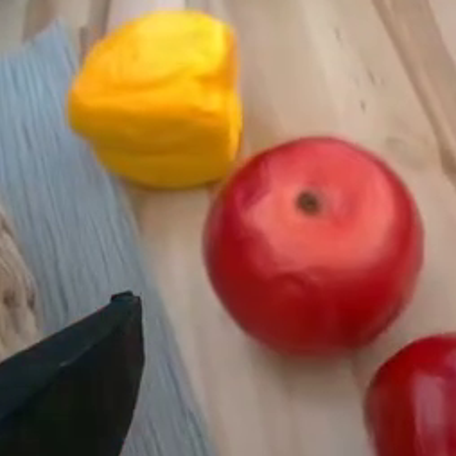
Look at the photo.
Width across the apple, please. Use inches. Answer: 2.9 in
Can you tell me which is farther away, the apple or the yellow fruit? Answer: The yellow fruit
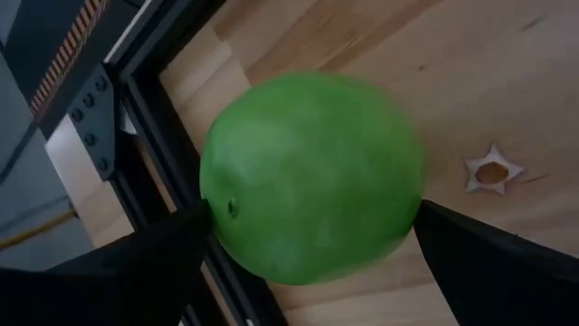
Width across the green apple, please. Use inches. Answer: 2.9 in
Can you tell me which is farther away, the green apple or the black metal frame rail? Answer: The black metal frame rail
